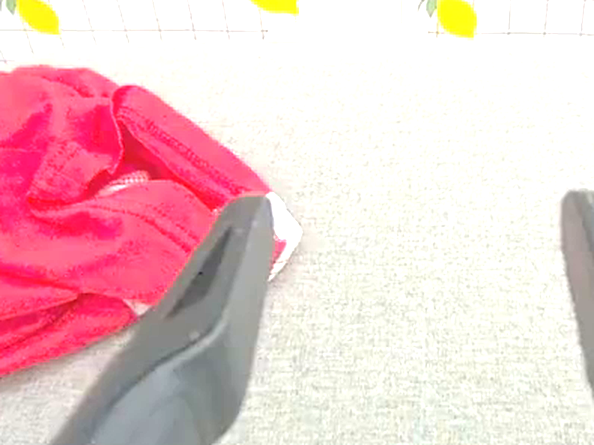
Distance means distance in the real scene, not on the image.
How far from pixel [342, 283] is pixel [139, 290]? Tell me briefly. They're about 3.1 in apart.
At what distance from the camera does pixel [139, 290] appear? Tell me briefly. Pixel [139, 290] sits about 11.1 in away.
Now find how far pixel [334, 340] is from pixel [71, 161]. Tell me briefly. 5.0 in or so.
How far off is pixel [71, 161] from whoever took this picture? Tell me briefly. That's 12.0 in.
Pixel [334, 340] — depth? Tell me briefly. Estimated at 11.2 in.
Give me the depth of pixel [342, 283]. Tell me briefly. 12.0 in from the camera.
